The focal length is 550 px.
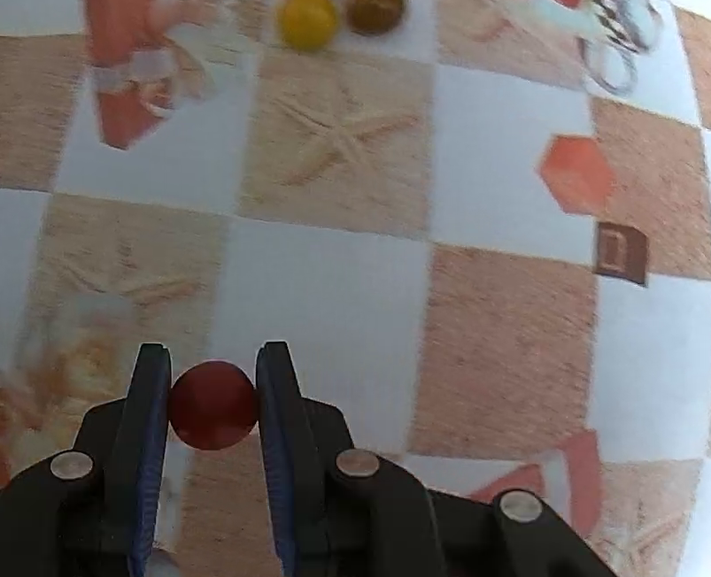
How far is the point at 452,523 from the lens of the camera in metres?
0.08

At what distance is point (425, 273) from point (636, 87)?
0.12m

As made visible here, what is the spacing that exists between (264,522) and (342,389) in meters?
0.05

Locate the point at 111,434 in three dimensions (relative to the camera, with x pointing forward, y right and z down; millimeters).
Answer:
(82, -39, 25)

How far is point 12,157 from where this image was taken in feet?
0.53

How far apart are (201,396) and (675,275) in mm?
174

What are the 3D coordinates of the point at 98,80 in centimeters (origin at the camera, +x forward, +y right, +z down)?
(16.9, -9.0, -7.5)

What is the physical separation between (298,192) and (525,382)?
9.6cm

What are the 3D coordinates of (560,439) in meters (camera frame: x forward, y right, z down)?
(0.169, 0.070, 0.050)

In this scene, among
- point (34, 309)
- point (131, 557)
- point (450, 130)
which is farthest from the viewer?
point (450, 130)

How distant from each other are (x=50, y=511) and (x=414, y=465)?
12.0 cm

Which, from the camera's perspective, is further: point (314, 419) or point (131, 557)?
point (314, 419)

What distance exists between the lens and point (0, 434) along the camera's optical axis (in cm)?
14.6

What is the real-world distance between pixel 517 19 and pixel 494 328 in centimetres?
12.0

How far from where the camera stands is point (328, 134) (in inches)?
6.89

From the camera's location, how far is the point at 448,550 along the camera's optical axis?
7.1 cm

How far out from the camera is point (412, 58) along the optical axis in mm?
184

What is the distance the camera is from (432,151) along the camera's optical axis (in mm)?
178

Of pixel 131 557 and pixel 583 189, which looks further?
pixel 583 189

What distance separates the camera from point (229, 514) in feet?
0.50

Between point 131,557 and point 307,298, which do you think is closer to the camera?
point 131,557

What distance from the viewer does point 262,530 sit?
153mm

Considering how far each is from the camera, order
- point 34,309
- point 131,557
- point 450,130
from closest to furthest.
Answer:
point 131,557
point 34,309
point 450,130
